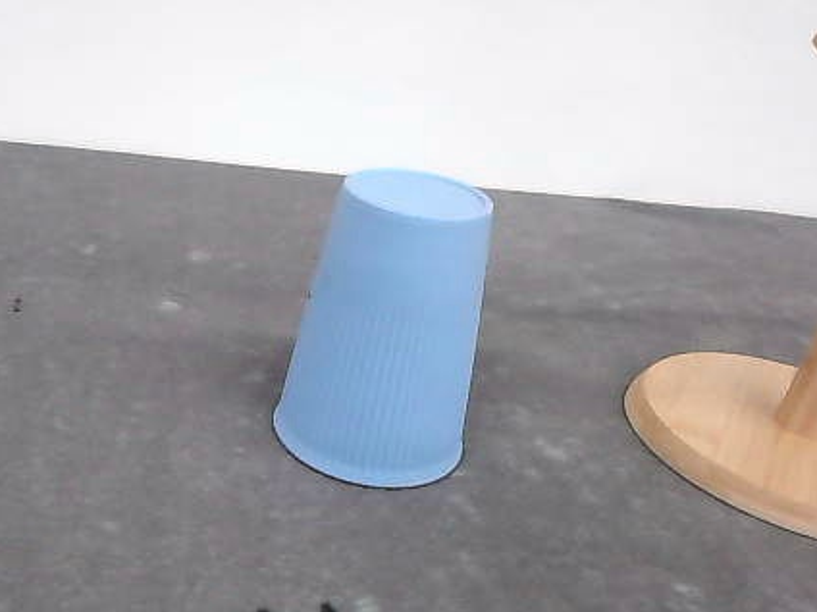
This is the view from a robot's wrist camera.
Do you know how wide the cup is? Answer: 6.9 cm
How far away from the viewer does the cup sit? Answer: 34.6 cm
Figure out the length of the cup. Answer: 12.7 cm
